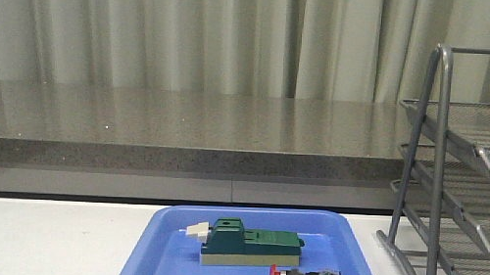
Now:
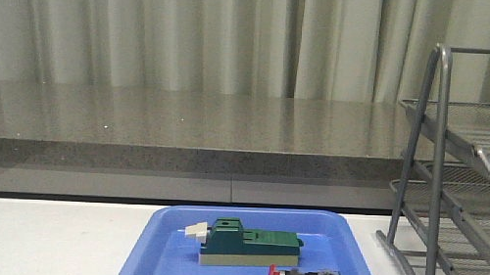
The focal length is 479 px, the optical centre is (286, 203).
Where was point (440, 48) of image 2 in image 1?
[441, 48]
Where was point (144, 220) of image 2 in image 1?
[145, 220]
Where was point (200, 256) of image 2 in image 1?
[201, 256]
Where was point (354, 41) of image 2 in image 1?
[354, 41]
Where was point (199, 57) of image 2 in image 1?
[200, 57]
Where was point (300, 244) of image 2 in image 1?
[301, 244]
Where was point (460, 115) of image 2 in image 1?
[460, 116]
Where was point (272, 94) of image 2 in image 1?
[273, 94]
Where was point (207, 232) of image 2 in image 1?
[208, 232]
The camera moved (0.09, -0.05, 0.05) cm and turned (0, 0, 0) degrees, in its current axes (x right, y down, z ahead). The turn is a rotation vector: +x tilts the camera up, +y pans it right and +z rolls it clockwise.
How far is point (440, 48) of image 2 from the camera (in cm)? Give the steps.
Match in image 1: (441, 48)
Lens distortion: small
With the camera's turn undone = (441, 48) rotated by (0, 0, 0) degrees = (441, 48)
Shift in x = 441 − 440 = 1 px, too small to triangulate
Estimated depth ≈ 46.5 cm
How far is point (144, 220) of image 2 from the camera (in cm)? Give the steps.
Match in image 1: (145, 220)
Lens distortion: small
With the camera's turn undone = (145, 220) rotated by (0, 0, 0) degrees = (145, 220)
Shift in x = 145 − 144 = 1 px, too small to triangulate
Estimated depth ≈ 69.5 cm
